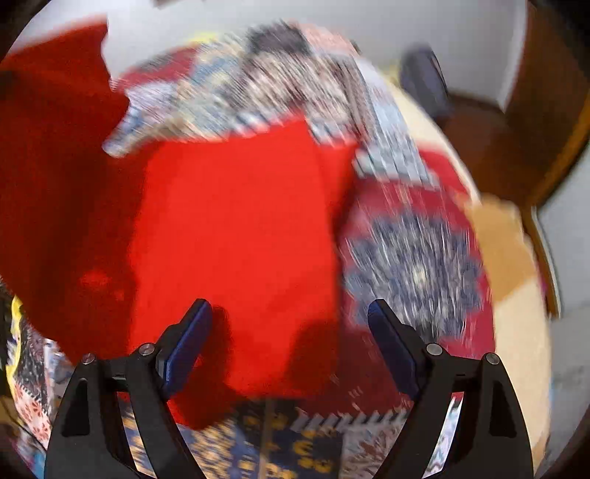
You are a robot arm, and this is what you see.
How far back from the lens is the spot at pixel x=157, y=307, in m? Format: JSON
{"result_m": 0.140}
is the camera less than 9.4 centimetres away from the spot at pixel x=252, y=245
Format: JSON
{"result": false}
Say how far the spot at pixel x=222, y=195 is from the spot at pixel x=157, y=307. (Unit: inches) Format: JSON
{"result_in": 4.1}
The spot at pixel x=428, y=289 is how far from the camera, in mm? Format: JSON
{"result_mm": 140}
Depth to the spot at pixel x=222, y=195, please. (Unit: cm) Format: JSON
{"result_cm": 18.0}
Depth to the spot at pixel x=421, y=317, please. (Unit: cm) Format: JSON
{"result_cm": 13.5}
